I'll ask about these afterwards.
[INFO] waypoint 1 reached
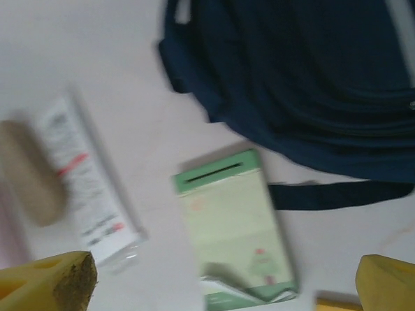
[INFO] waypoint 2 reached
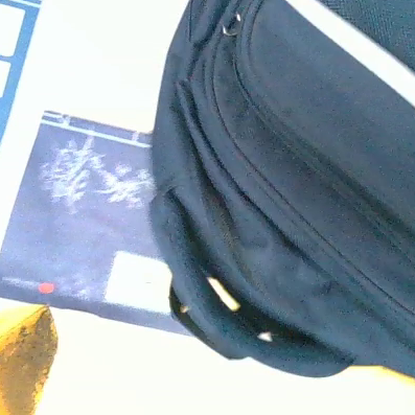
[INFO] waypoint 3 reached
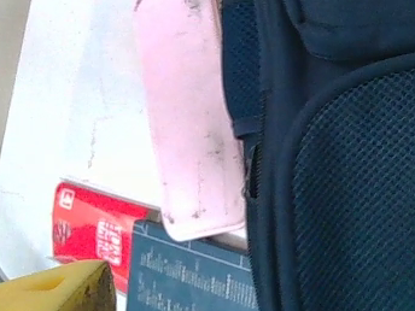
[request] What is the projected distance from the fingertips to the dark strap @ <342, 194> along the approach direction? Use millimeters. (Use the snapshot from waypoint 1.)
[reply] 144 millimeters
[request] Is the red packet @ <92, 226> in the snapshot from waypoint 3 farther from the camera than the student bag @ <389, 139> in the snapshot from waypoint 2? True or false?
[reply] True
